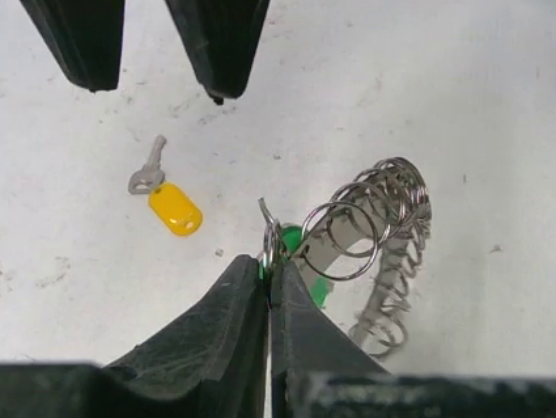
Can you tell if the spot at column 444, row 245 is more than 20 cm away from the camera? Write 1 for yes and 0 for no.
Answer:
1
Tell me the distance from the viewpoint to the spot at column 17, row 278. Answer in cm.
Answer:
37.1 cm
Can you tell if the spot at column 64, row 13 is more than 7 cm away from the camera? Write 1 for yes and 0 for no.
Answer:
1
What's the camera's distance to the spot at column 317, row 397? Answer in cm.
Answer:
3.3 cm
How far away does the spot at column 514, row 11 sit from the point where this was shot? Answer in cm.
Answer:
40.3 cm
So which is further, the spot at column 183, row 184 or the spot at column 50, row 77?
Answer:
the spot at column 50, row 77
